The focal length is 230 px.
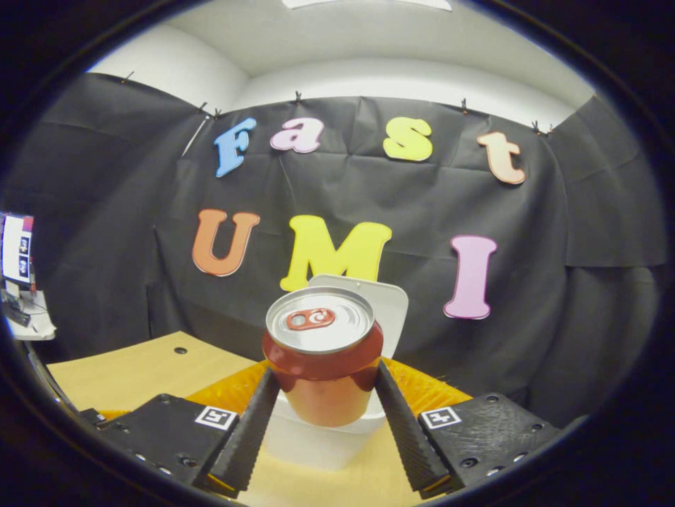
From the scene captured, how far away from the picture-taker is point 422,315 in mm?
644

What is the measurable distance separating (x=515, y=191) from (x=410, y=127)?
501 millimetres

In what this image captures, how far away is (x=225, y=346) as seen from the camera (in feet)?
2.522

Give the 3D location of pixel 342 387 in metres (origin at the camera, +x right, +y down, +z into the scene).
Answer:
(0.003, 0.076, 0.094)

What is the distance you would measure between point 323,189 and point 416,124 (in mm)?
519

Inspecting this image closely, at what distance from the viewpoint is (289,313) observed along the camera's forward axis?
111 mm

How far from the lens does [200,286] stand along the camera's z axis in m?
0.799

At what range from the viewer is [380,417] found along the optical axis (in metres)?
0.224

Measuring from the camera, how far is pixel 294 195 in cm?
80.4

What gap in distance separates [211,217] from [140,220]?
1.343ft

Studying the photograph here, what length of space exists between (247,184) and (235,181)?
7.7 centimetres

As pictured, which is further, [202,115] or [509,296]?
[202,115]

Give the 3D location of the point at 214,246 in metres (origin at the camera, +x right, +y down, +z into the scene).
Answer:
(-0.497, -0.035, 0.817)

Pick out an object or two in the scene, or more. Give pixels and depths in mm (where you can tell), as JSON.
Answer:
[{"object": "bin", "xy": [317, 440]}, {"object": "raised lid", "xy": [390, 303], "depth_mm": 379}, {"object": "red can", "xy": [322, 355], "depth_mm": 90}]

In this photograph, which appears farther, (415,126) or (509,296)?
(415,126)

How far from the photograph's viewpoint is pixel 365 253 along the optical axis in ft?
2.361

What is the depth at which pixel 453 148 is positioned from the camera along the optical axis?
0.703m

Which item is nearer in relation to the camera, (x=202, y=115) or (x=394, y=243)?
(x=394, y=243)
